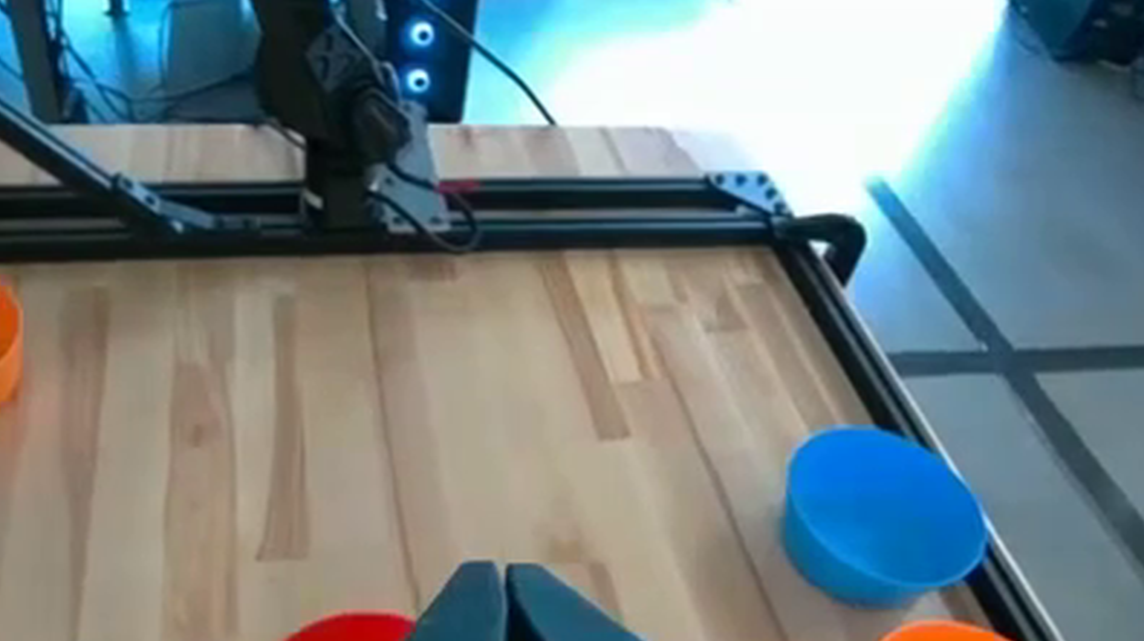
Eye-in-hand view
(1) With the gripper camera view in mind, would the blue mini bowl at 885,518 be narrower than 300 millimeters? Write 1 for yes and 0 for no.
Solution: 1
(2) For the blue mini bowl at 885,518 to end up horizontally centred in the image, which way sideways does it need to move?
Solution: left
